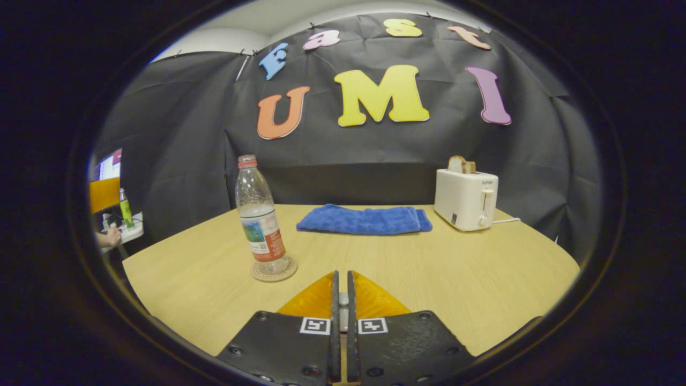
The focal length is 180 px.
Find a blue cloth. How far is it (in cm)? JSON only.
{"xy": [399, 220], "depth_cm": 47.2}
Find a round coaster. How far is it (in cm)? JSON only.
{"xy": [265, 277], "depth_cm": 26.2}
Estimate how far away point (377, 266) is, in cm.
29.8
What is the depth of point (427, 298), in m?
0.197
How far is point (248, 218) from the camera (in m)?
0.238
